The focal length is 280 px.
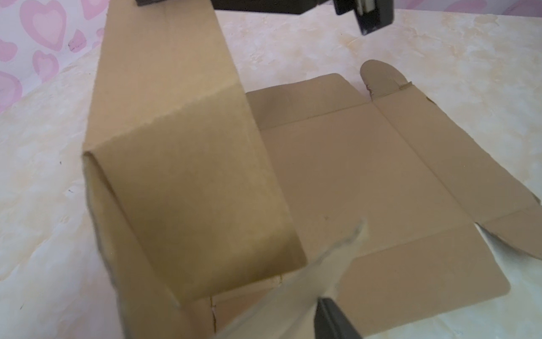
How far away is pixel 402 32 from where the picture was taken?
420mm

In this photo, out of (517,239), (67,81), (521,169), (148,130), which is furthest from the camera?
(67,81)

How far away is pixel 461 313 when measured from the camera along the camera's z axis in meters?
0.19

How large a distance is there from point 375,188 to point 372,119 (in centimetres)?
8.2

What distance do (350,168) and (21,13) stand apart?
50.3cm

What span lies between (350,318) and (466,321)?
2.73 inches

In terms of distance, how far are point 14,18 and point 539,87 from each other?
67.4cm

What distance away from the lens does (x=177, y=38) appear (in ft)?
0.31

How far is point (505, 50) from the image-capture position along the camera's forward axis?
1.236 ft

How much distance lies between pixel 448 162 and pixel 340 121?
9.7 centimetres

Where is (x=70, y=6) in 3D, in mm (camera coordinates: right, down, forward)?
(-343, -260, 435)

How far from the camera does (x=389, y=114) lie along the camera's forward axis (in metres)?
0.30

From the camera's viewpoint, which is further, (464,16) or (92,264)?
(464,16)

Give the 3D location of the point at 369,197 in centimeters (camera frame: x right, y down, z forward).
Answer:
(7.8, 2.0, 24.0)

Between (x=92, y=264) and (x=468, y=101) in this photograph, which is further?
(x=468, y=101)

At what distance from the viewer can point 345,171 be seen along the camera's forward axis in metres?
0.26

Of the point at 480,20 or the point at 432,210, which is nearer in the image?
the point at 432,210

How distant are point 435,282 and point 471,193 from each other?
0.08 metres

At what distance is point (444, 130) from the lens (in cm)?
28.3

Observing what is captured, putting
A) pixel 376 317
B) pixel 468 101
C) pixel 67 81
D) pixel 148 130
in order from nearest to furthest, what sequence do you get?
pixel 148 130 → pixel 376 317 → pixel 468 101 → pixel 67 81

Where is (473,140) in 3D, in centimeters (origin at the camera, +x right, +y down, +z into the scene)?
(18.7, -2.6, 28.5)

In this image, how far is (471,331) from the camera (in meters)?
0.19

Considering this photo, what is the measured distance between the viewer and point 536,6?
1.539 feet
